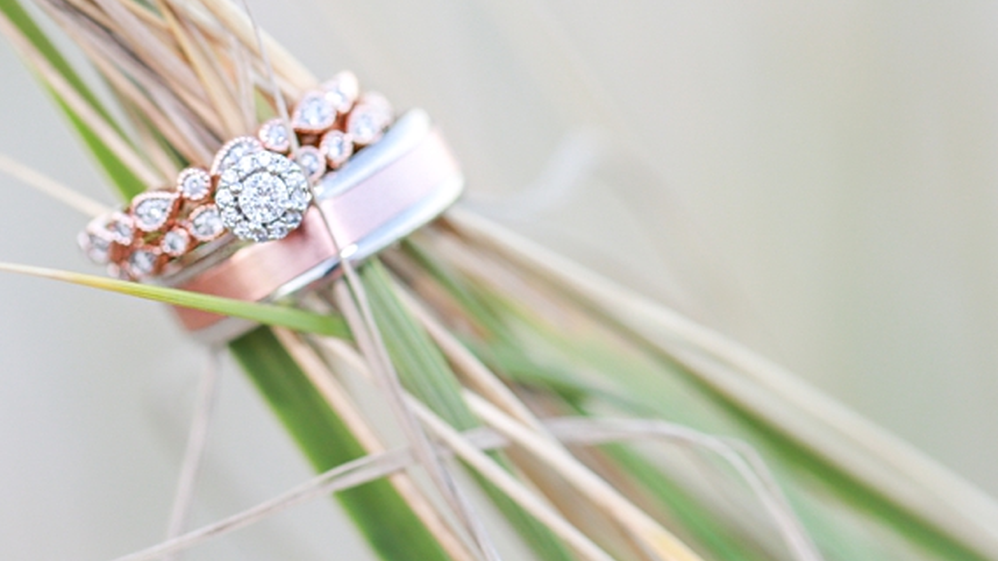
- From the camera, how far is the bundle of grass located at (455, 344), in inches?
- 3.2 inches
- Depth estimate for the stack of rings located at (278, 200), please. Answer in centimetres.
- 7.8 centimetres
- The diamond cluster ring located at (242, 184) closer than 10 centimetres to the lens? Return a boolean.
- True
